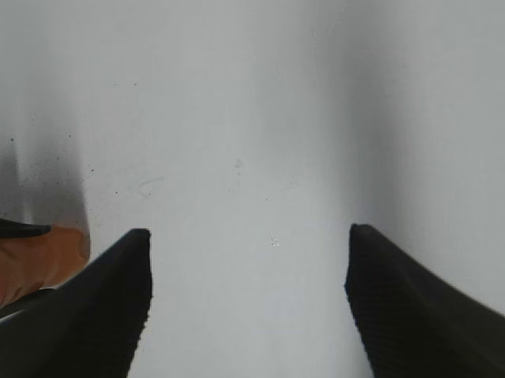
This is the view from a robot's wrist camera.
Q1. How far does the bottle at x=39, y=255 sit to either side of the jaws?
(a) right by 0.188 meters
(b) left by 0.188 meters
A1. (b) left by 0.188 meters

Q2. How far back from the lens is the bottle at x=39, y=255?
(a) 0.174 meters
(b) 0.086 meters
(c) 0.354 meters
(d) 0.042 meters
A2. (c) 0.354 meters

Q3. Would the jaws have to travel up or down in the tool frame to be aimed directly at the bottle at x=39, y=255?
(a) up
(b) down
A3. (b) down

